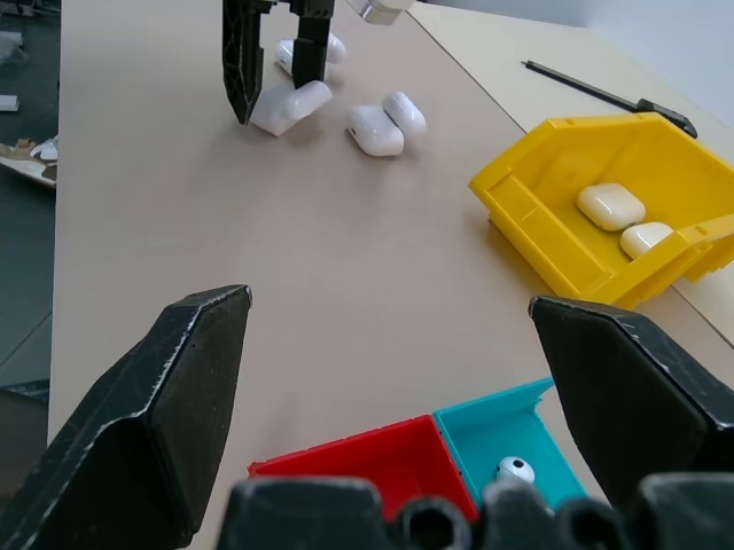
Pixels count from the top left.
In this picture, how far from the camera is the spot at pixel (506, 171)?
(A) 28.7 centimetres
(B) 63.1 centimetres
A
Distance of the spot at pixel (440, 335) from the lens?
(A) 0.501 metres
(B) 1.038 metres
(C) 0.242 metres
C
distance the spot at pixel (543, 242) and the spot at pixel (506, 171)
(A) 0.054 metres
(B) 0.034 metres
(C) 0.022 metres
A
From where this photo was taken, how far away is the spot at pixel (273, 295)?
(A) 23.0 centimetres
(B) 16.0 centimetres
A
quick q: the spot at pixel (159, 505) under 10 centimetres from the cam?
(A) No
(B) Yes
B
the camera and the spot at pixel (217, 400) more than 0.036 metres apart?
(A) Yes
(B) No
A
